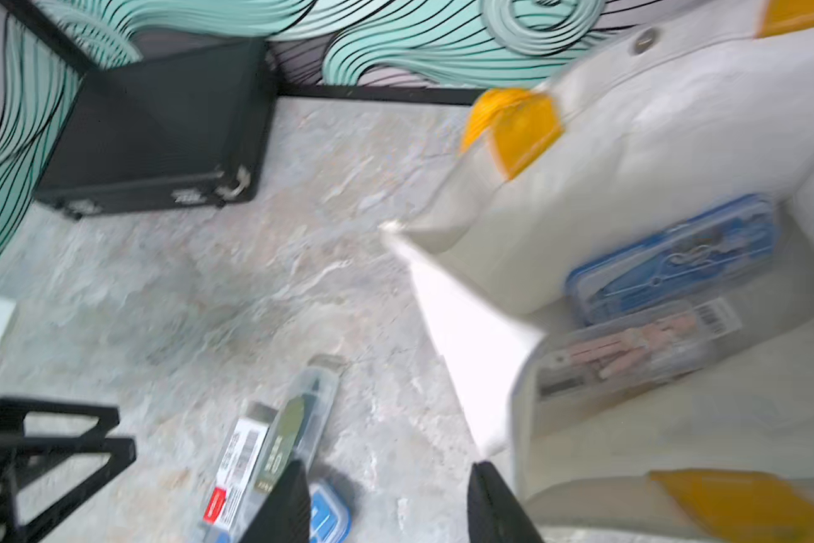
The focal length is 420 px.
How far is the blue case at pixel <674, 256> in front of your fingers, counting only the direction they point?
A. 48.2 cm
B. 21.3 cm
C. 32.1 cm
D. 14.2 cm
B
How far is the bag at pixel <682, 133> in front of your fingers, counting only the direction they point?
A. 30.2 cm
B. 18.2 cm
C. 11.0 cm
B
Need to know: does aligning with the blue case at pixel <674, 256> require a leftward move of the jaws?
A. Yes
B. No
B
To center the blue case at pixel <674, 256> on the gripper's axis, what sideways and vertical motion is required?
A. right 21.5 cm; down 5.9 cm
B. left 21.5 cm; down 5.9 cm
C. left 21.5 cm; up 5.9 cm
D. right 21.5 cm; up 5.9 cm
A
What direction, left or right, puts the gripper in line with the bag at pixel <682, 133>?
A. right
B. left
A
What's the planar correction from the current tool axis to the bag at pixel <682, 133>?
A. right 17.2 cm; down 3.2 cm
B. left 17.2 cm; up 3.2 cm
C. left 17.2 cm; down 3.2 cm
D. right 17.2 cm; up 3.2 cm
D
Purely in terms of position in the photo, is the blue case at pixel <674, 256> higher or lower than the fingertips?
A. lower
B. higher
B
